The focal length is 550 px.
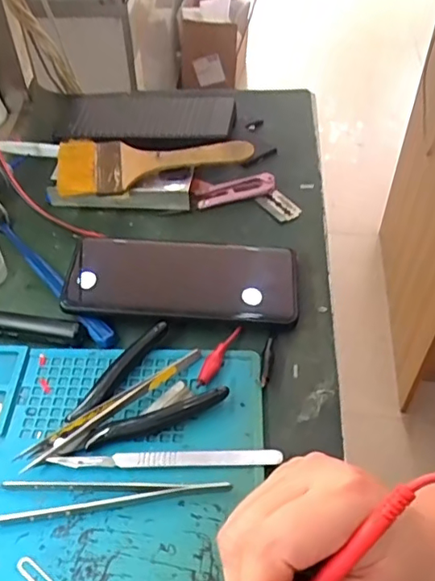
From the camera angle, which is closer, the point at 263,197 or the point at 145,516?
the point at 145,516

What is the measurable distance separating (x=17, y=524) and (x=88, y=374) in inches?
4.14

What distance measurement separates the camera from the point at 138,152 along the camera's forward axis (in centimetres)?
49.0

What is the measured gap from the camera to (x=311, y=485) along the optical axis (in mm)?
229

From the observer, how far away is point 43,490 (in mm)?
301

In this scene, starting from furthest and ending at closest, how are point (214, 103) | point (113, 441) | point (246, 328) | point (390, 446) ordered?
point (390, 446)
point (214, 103)
point (246, 328)
point (113, 441)

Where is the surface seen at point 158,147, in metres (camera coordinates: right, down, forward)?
(-0.053, -0.125, 0.499)

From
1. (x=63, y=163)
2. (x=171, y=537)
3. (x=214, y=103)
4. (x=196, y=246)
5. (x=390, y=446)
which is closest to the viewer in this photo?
(x=171, y=537)

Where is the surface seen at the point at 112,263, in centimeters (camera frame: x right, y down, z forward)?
(-7.6, -1.9, 39.8)

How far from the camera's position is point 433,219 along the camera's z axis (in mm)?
1153

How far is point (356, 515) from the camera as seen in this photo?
0.213 meters

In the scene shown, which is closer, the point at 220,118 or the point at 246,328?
the point at 246,328

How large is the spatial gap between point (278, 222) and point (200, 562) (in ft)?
0.909

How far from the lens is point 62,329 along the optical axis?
37.6 cm

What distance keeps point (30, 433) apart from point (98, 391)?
0.050m

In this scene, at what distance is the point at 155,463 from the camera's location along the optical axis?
0.312m

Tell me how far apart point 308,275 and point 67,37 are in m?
0.960

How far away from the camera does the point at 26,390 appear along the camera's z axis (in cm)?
35.5

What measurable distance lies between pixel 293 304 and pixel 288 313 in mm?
11

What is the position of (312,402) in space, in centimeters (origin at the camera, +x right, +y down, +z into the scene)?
(5.9, 7.0, 34.5)

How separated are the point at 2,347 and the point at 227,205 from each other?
0.218 m

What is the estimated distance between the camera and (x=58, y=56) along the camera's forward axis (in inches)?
22.23

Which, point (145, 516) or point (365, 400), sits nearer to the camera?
point (145, 516)
